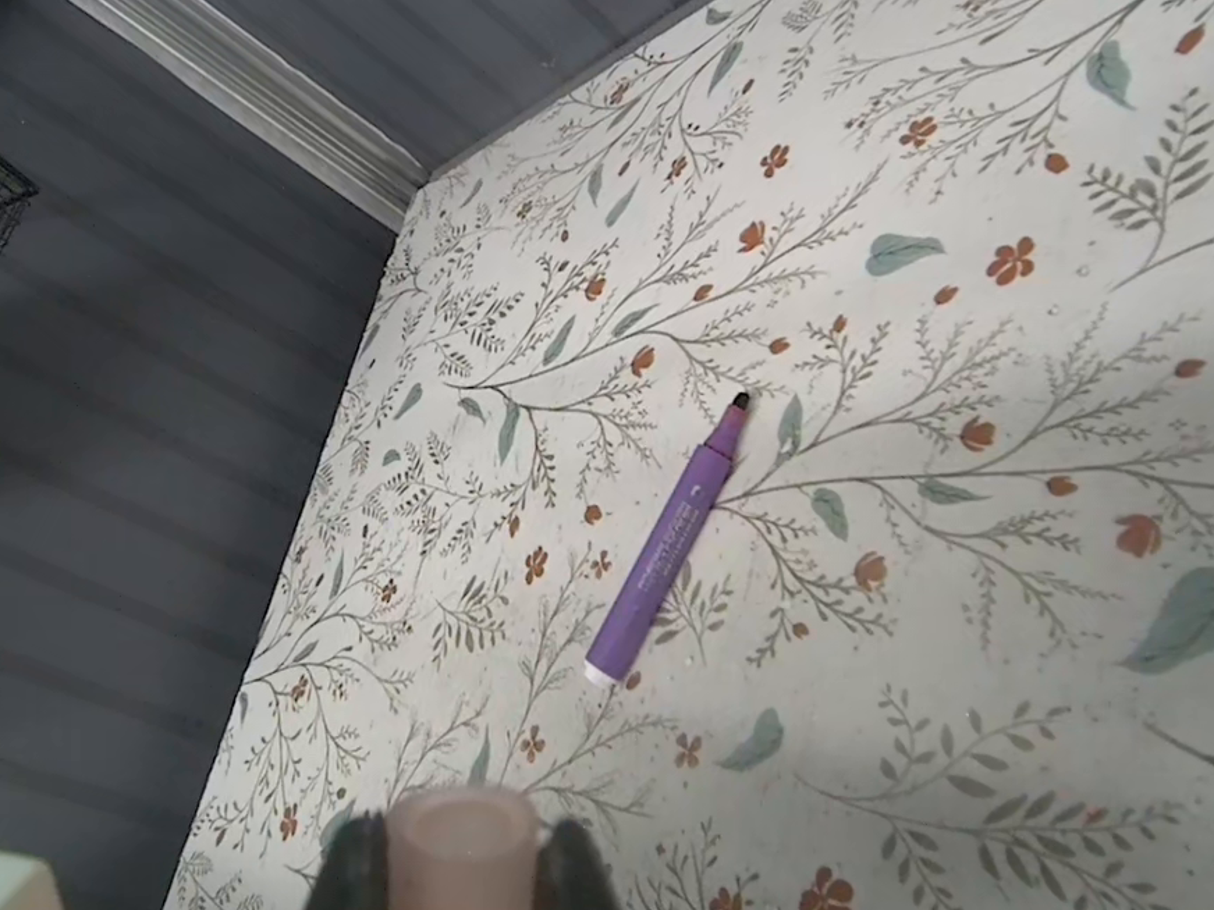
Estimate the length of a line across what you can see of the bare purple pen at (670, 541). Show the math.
True size ≈ 12.1 cm
Edge pixels: (599, 680), (746, 394)
Size in pixels = √((746 − 599)² + (680 − 394)²) = 322 px
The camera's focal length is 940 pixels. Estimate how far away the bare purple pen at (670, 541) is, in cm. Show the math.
Distance from the camera = focal length × true size ÷ size in pixels = 940 × 12.1 ÷ 322 = 35.3 cm
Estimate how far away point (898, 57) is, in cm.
40.8
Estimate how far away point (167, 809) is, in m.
0.648
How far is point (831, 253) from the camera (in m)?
0.385
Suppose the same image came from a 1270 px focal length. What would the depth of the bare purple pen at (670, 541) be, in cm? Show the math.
Distance from the camera = focal length × true size ÷ size in pixels = 1270 × 12.1 ÷ 322 = 47.7 cm
